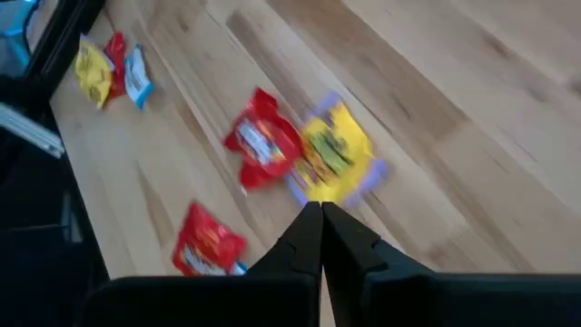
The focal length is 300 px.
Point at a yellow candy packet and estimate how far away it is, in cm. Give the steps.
Location: (338, 172)
Edges: (303, 126), (356, 201)
Span in pixels = √((356 − 303)² + (201 − 126)²) = 92 px
Real span ≈ 7.2 cm
Depth = focal length × real span / span in pixels = 300 × 7.2 / 92 = 23.5 cm
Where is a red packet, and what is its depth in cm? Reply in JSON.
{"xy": [209, 250], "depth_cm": 27.1}
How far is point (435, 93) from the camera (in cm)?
19.9
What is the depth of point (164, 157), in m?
0.330
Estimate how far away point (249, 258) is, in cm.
26.3
